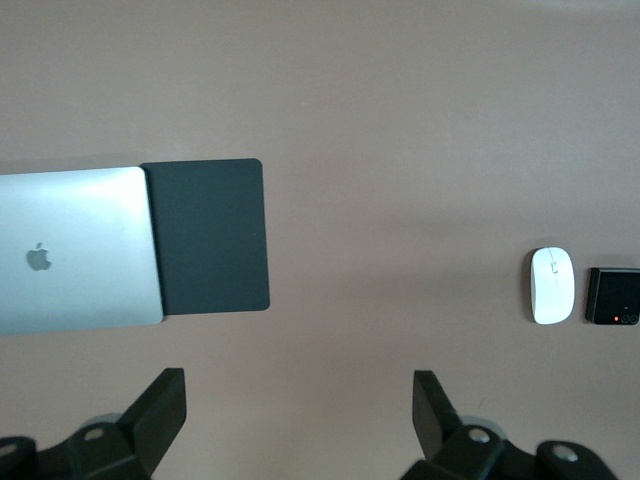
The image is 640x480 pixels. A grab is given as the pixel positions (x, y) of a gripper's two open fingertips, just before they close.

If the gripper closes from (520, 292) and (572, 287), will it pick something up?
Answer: Yes

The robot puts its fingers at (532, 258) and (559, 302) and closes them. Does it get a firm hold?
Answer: No

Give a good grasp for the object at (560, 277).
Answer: [[517, 269], [570, 251]]

